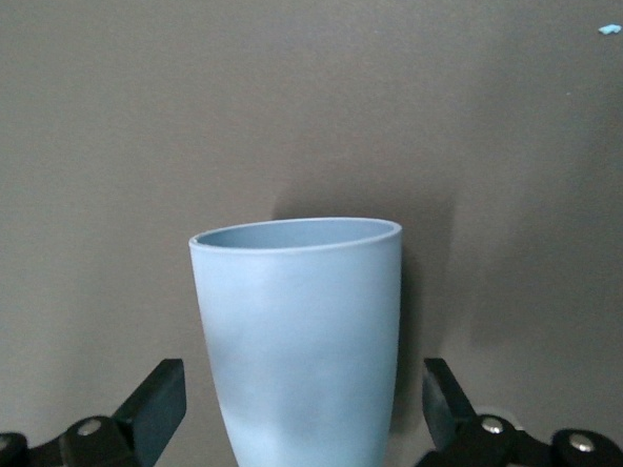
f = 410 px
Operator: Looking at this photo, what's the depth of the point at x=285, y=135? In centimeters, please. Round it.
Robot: 20
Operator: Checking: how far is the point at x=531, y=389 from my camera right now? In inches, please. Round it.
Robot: 7
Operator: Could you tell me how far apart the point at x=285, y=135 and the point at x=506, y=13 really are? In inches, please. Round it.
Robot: 4
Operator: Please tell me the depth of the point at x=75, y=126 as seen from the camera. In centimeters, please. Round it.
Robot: 23
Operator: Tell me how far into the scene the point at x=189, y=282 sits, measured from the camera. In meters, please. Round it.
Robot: 0.22
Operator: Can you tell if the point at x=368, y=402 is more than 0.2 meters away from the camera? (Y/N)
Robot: N
